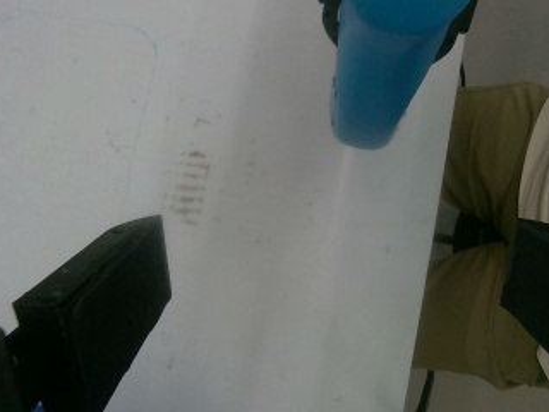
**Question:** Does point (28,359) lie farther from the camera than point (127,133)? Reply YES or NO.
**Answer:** NO

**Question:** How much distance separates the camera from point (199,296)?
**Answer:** 359 millimetres

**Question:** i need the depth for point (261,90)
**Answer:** 371 millimetres

